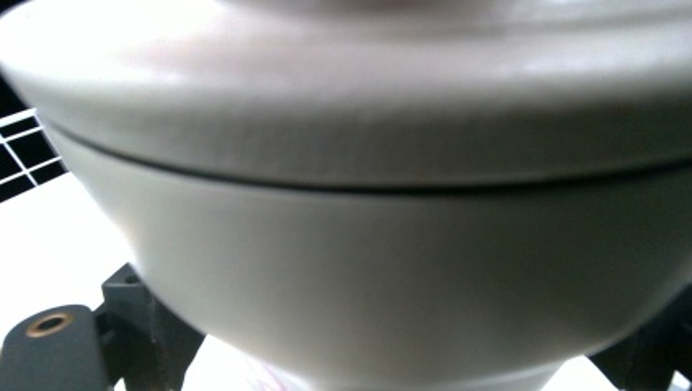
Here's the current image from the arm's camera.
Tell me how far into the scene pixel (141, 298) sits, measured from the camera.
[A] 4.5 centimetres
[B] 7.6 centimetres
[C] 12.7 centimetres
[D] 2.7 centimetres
B
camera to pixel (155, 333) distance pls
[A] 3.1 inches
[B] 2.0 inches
A
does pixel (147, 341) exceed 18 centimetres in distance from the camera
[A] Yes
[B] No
B
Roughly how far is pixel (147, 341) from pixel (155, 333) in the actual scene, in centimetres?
0.3 centimetres.
